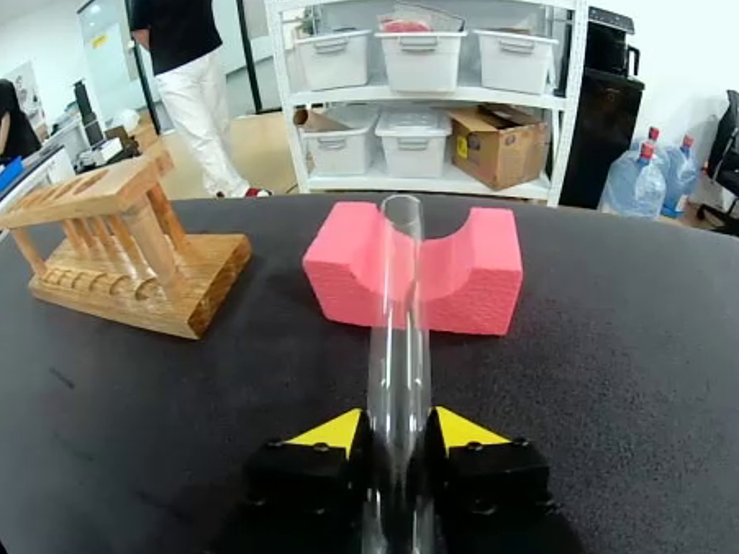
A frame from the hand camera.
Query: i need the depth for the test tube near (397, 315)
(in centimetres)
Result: 11.7
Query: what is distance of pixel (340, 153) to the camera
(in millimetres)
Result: 1441
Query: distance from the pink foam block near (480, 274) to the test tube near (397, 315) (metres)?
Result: 0.034
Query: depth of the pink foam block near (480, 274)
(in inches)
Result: 4.7
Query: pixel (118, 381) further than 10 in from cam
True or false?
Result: False
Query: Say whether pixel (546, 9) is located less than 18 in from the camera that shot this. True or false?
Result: False
